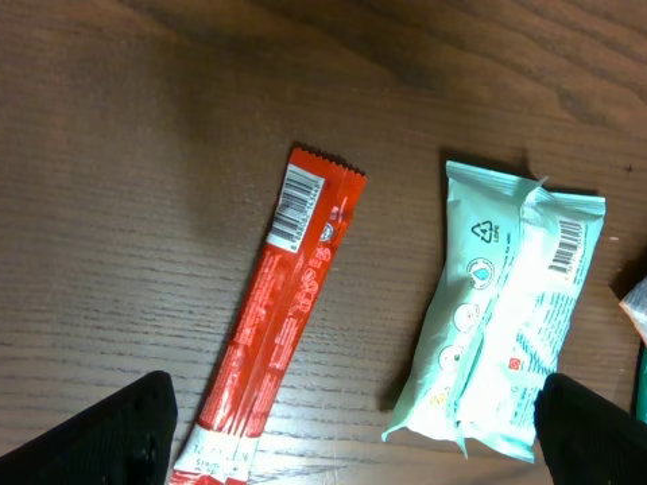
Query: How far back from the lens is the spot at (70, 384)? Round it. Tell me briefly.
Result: The estimated depth of the spot at (70, 384) from the camera is 7 inches.
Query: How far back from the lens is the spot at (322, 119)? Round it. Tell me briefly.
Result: The estimated depth of the spot at (322, 119) from the camera is 7 inches.
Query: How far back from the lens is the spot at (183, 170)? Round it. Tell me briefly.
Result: The estimated depth of the spot at (183, 170) from the camera is 7 inches.
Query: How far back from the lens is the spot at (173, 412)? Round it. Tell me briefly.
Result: The estimated depth of the spot at (173, 412) from the camera is 4 inches.
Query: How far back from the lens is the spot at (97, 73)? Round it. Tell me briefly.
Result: The estimated depth of the spot at (97, 73) from the camera is 7 inches.
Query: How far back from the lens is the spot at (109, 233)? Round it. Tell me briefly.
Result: The estimated depth of the spot at (109, 233) from the camera is 7 inches.
